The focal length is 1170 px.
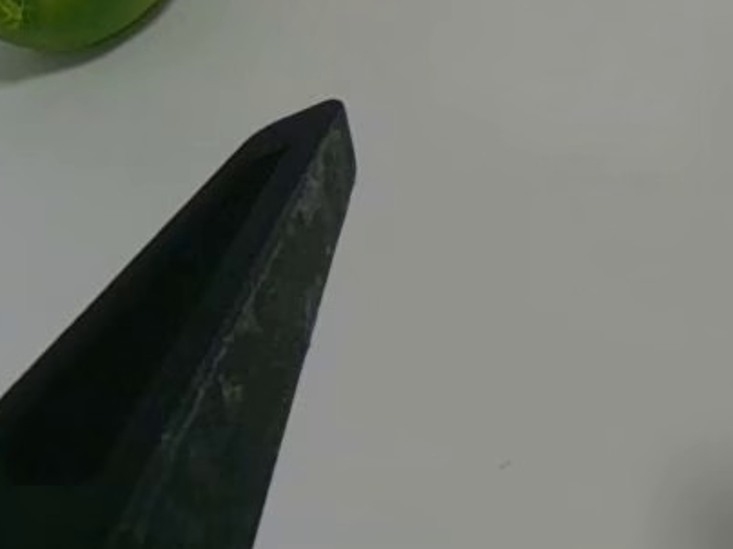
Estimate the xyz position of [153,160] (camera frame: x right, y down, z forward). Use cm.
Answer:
(-5.4, -3.1, 33.3)

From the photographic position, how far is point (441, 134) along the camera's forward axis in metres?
0.316

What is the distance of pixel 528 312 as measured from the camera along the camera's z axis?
269 mm

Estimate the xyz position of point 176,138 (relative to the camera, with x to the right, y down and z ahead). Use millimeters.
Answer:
(-49, -38, 338)

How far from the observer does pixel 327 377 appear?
27.1 cm

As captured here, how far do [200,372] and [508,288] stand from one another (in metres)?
0.183

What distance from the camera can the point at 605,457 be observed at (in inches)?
9.47

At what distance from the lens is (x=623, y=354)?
25.6cm

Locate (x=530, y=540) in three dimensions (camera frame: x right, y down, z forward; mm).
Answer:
(33, 52, 234)

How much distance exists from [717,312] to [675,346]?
0.013 meters

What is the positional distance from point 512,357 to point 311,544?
56 mm

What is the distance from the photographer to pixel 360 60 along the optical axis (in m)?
0.344

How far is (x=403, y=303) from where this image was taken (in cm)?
28.0

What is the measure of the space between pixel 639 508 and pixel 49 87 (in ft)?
0.723

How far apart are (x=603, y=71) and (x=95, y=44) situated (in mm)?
153

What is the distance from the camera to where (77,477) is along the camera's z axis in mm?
94

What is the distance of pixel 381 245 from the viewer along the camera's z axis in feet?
0.961
